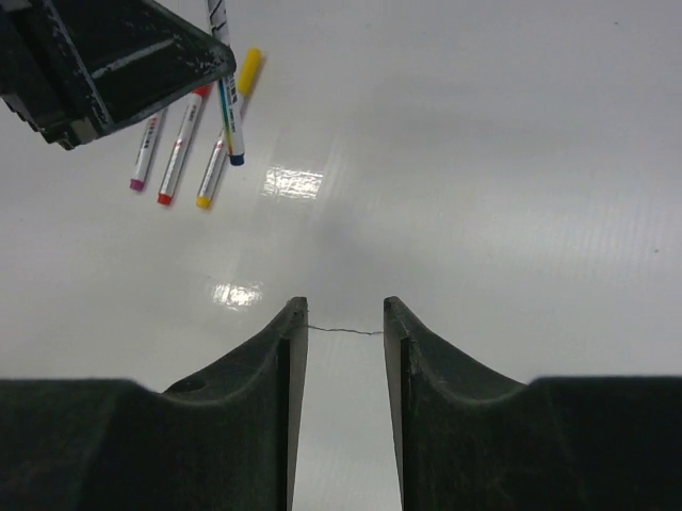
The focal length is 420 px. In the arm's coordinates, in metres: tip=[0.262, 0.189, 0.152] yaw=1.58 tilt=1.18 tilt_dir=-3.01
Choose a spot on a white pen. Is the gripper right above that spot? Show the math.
White pen: at (155, 130)
Where the gripper would land: (405, 338)
Offset right in the image ≈ -0.211 m
Offset up in the image ≈ 0.185 m
Image right, in the arm's axes = (cos(yaw), sin(yaw)) = (cos(1.58), sin(1.58)) = (-0.009, 1.000)
Image up, in the arm's axes = (-sin(yaw), cos(yaw)) = (-1.000, -0.009)
Move = offset right × image right + offset up × image up = -0.211 × (-0.009, 1.000) + 0.185 × (-1.000, -0.009) = (-0.183, -0.213) m
Goal = tip + move = (0.262, 0.189) + (-0.183, -0.213) = (0.079, -0.024) m
Distance to move = √((-0.183)² + (-0.213)²) = 0.281 m
Lined up (within 0.02 m)? 0.281 ≥ 0.02, so no
